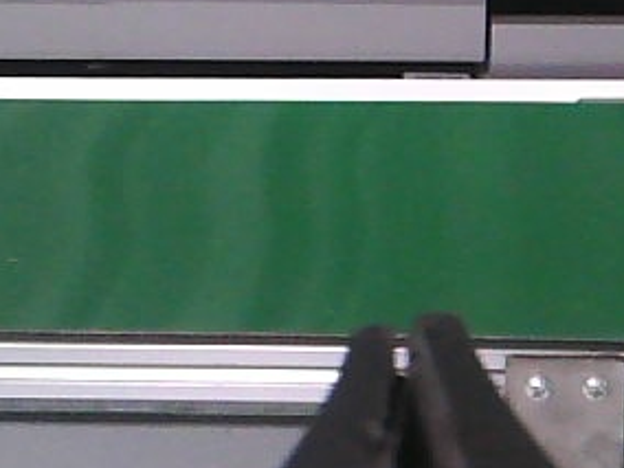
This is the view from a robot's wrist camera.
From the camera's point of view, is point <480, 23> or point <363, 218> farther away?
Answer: Point <480, 23> is farther.
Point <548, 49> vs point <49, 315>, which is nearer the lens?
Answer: point <49, 315>
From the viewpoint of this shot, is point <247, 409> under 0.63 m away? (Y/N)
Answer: Y
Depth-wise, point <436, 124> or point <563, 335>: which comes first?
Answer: It's point <563, 335>.
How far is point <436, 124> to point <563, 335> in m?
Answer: About 0.131 m, straight-line.
